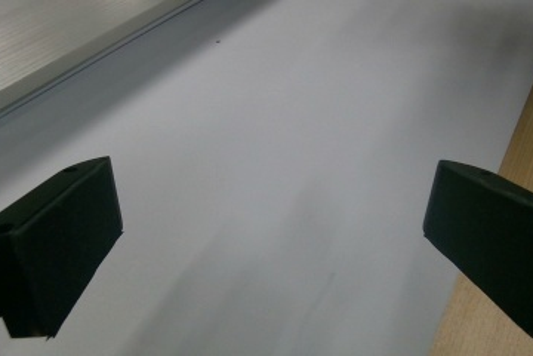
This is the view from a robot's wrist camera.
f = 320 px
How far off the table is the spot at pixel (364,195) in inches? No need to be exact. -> 0 in
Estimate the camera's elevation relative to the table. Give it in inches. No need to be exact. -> 5 in
